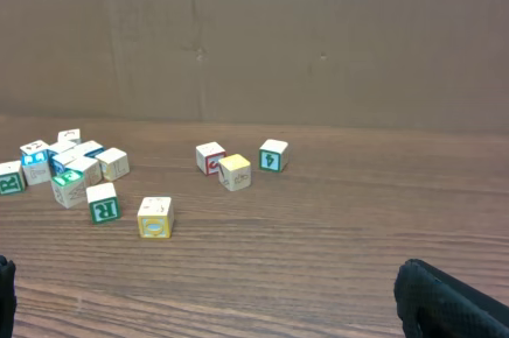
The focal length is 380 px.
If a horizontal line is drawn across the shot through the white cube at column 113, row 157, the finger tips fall below it.
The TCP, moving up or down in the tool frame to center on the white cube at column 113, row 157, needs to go 6 in down.
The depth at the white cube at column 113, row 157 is 19 in.
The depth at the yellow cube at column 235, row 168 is 17 in.
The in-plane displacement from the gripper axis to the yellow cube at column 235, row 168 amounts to 1 in to the right and 6 in down.
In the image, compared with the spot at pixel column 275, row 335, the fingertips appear higher.
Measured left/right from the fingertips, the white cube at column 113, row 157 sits 5 in to the left.
